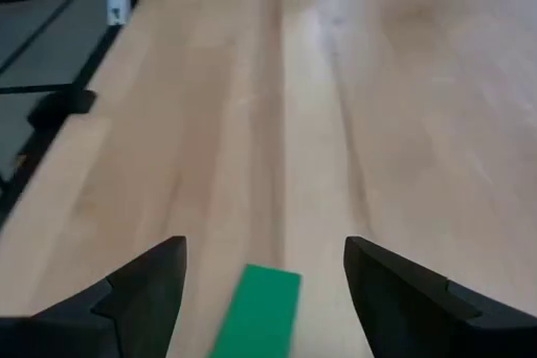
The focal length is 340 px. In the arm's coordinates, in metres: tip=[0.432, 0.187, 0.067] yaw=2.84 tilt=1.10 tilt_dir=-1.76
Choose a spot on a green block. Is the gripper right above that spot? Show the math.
Green block: at (250, 350)
Going straight down, the gripper lands at: (283, 316)
Gap right in the image: about -0.014 m
Gap up in the image: about -0.016 m
Image right, in the arm's axes = (cos(yaw), sin(yaw)) = (cos(2.84), sin(2.84)) = (-0.955, 0.297)
Image up, in the arm's axes = (-sin(yaw), cos(yaw)) = (-0.297, -0.955)
Move = gap right * image right + gap up * image up = -0.014 * (-0.955, 0.297) + (-0.016) * (-0.297, -0.955) = (0.018, 0.011) m
Target = tip + move = (0.432, 0.187) + (0.018, 0.011) = (0.450, 0.198) m
Length of the move = sqrt(0.018^2 + 0.011^2) = 0.021 m
Lined up (within 0.02 m)? 0.021 >= 0.02, so no
